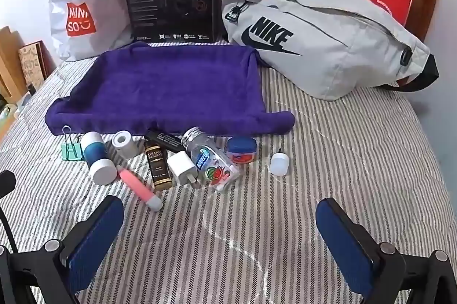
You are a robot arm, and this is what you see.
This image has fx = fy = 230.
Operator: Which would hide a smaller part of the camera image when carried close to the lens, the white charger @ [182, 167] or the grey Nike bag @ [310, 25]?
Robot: The white charger.
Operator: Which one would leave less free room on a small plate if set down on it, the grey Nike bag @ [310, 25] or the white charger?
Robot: The grey Nike bag.
